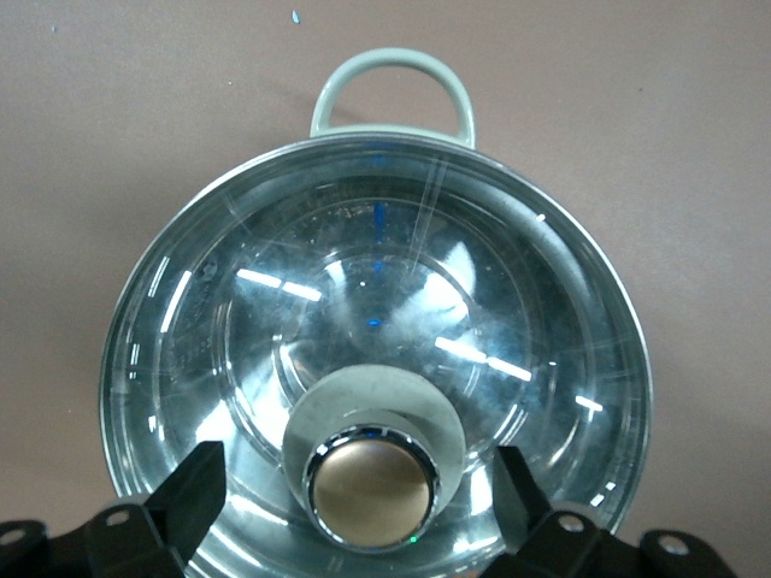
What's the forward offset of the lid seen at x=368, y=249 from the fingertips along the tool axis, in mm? 122
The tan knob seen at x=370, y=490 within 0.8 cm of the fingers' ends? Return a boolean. false
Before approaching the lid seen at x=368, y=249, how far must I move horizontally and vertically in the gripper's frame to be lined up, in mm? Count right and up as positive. -3, 78
